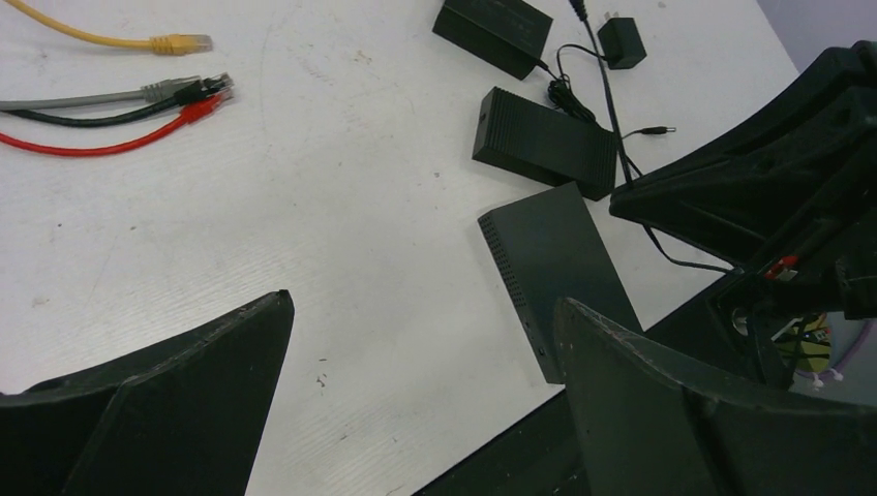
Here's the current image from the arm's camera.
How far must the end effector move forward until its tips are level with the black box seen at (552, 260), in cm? 16.3 cm
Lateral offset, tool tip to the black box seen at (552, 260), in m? Right: 0.105 m
